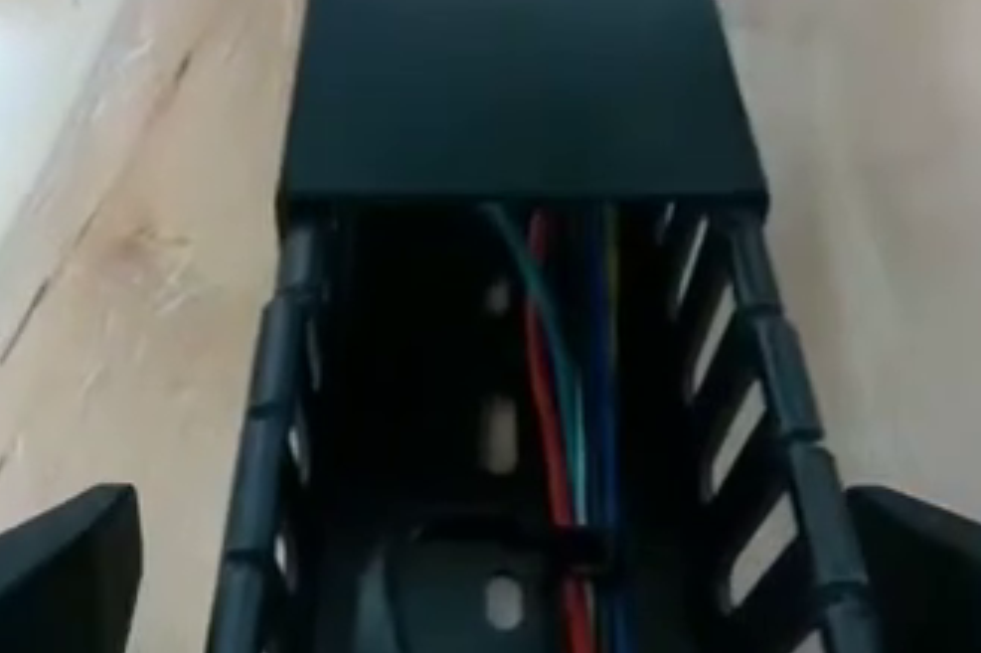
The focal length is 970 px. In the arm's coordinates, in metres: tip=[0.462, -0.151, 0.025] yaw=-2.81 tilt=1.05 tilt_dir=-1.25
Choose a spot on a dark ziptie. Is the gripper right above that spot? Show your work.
Dark ziptie: at (535, 544)
Spot straight below the gripper: (485, 591)
Offset right in the image ~ 0.006 m
Offset up in the image ~ 0.005 m
Image right, in the arm's axes = (cos(yaw), sin(yaw)) = (cos(-2.81), sin(-2.81)) = (-0.946, -0.326)
Image up, in the arm's axes = (-sin(yaw), cos(yaw)) = (0.326, -0.946)
Move = offset right * image right + offset up * image up = 0.006 * (-0.946, -0.326) + 0.005 * (0.326, -0.946) = (-0.004, -0.007) m
Target = tip + move = (0.462, -0.151) + (-0.004, -0.007) = (0.458, -0.158) m
Distance to move = sqrt((-0.004)**2 + (-0.007)**2) = 0.008 m
Lined up (within 0.02 m)? 0.008 < 0.02, so yes
